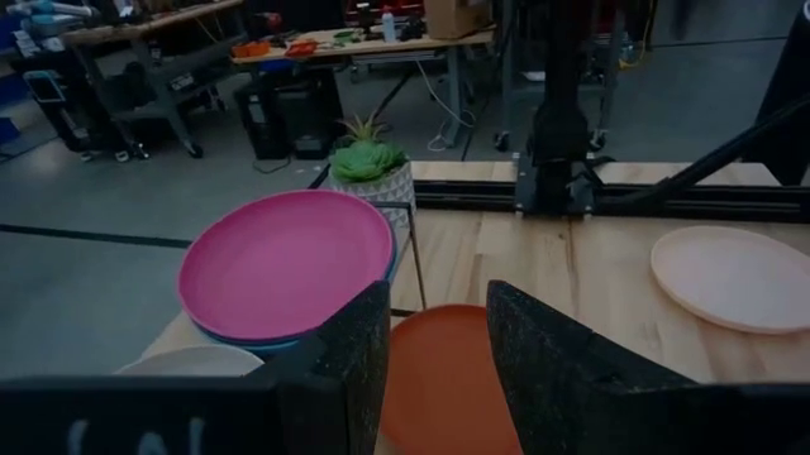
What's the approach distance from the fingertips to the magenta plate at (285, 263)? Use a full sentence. In the gripper's forward direction, the gap from the tips to the magenta plate measures 264 mm.
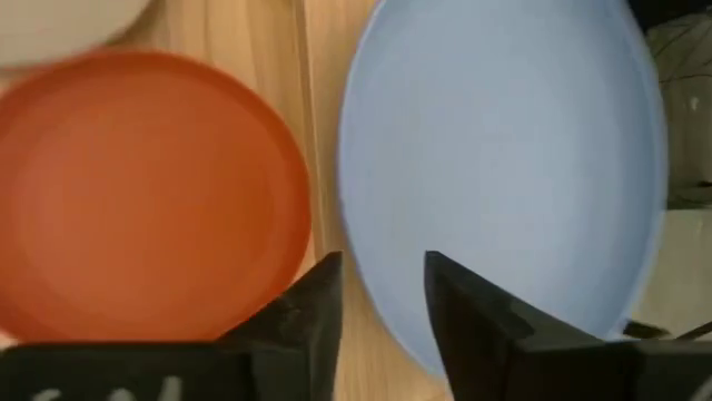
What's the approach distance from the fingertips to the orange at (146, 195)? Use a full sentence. In the gripper's forward direction, the gap from the tips to the orange at (146, 195) measures 128 mm.
